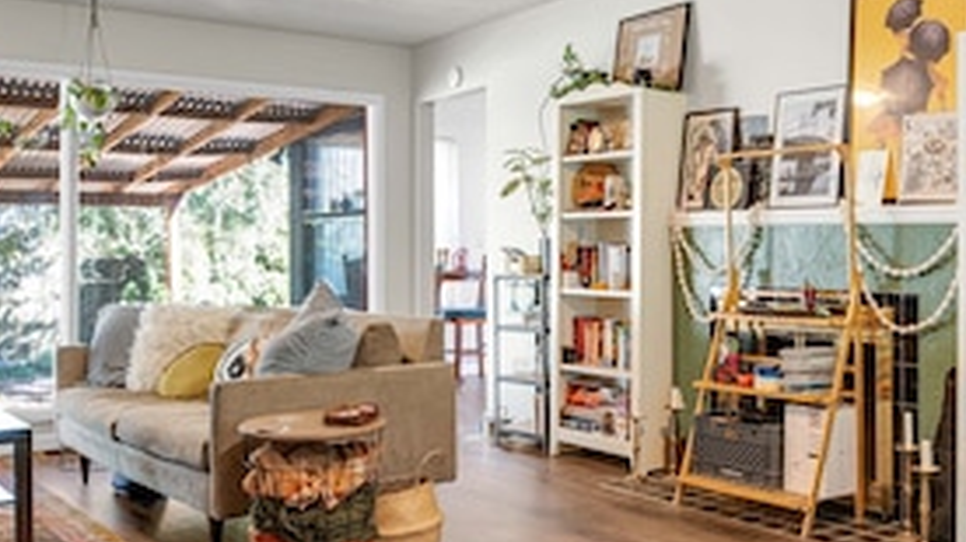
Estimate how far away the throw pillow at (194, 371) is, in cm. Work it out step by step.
Edges: (156, 393), (225, 345)
Actual span ~ 37.2 cm
Span in pixels = sqrt((225 - 156)**2 + (393 - 345)**2) = 84 px
Focal length ~ 1090 px
Distance = focal length * actual span / span in pixels = 1090 * 37.2 / 84 = 482.7 cm
